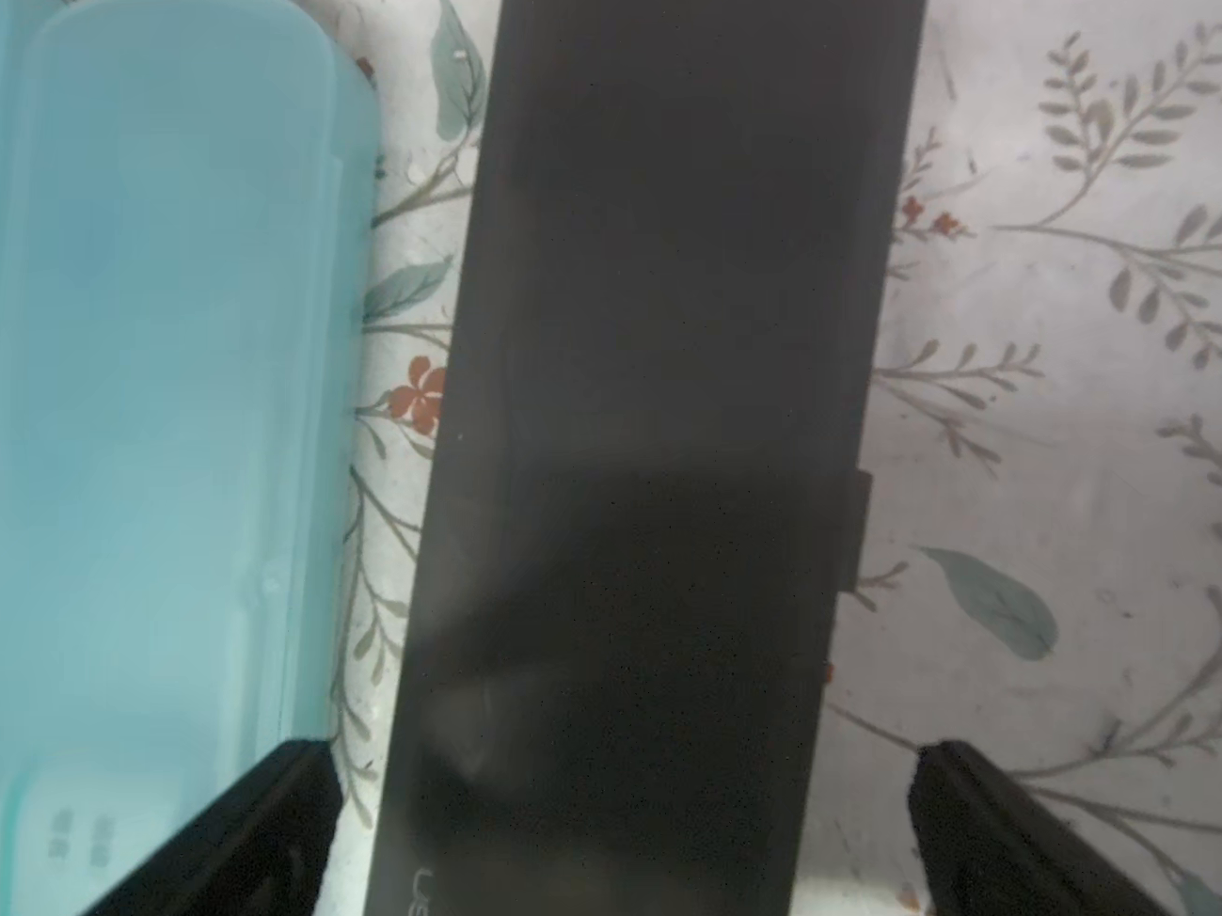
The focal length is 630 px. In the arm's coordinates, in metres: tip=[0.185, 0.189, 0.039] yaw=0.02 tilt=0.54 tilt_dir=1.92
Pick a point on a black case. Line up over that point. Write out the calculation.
Black case: pixel (667, 357)
Where the gripper would land: (645, 734)
Offset right in the picture ~ 0.003 m
Offset up in the picture ~ 0.062 m
Picture right, in the arm's axes = (cos(yaw), sin(yaw)) = (cos(0.02), sin(0.02)) = (1.000, 0.020)
Picture up, in the arm's axes = (-sin(yaw), cos(yaw)) = (-0.020, 1.000)
Move = offset right * picture right + offset up * picture up = 0.003 * (1.000, 0.020) + 0.062 * (-0.020, 1.000) = (0.002, 0.062) m
New position = tip + move = (0.185, 0.189) + (0.002, 0.062) = (0.187, 0.251) m
Distance to move = sqrt(0.002**2 + 0.062**2) = 0.062 m
Lined up before the move (within 0.02 m)? 0.062 >= 0.02, so no
